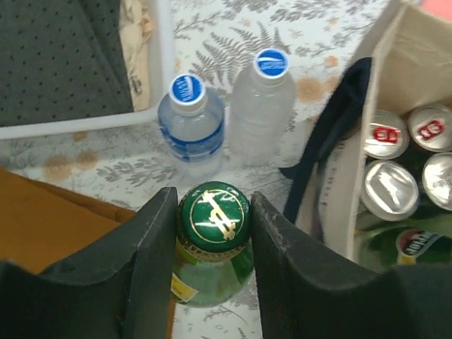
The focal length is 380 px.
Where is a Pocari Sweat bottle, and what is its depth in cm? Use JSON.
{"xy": [191, 110], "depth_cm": 31.2}
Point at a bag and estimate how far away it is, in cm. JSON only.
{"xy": [428, 61], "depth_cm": 30.4}
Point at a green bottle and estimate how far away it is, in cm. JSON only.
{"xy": [213, 267], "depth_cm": 14.5}
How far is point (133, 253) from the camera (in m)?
0.086
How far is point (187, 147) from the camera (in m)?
0.354
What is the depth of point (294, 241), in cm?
9.3
